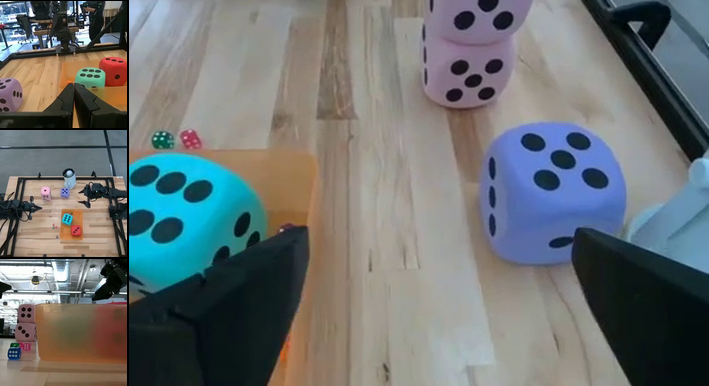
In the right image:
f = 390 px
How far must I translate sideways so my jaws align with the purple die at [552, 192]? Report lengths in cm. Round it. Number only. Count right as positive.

8

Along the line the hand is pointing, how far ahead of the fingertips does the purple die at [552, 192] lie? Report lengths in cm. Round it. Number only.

13

